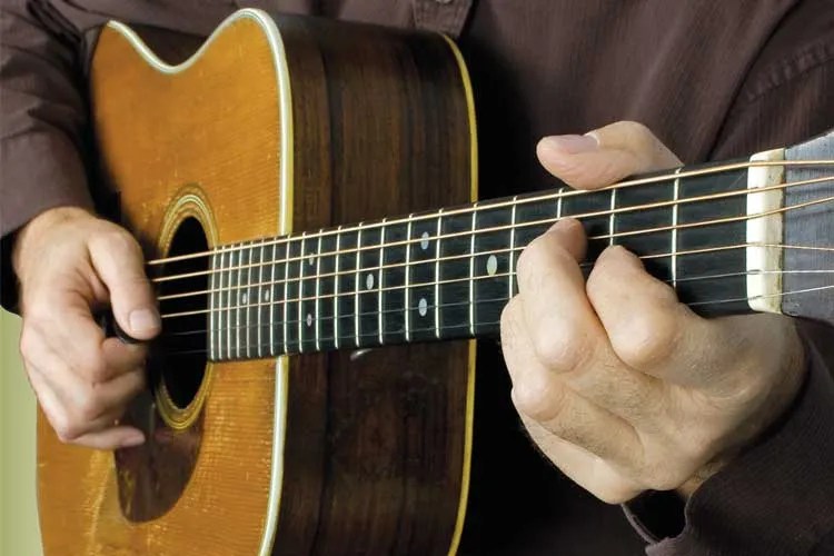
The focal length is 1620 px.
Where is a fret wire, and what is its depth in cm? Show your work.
Position in the image: (472, 271)
Endpoints: (472, 334), (475, 202)
Apparent size = sqrt((475 - 472)**2 + (334 - 202)**2) = 132 px
Physical size ~ 4.9 cm
Depth = focal length * physical size / apparent size = 1620 * 4.9 / 132 = 60.1 cm
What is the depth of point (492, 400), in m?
0.753
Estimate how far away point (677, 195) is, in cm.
53.2
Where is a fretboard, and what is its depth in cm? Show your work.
Position in the image: (466, 265)
Endpoints: (212, 309), (742, 220)
Apparent size = sqrt((742 - 212)**2 + (309 - 220)**2) = 537 px
Physical size ~ 20.8 cm
Depth = focal length * physical size / apparent size = 1620 * 20.8 / 537 = 62.7 cm
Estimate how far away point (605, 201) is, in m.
0.557
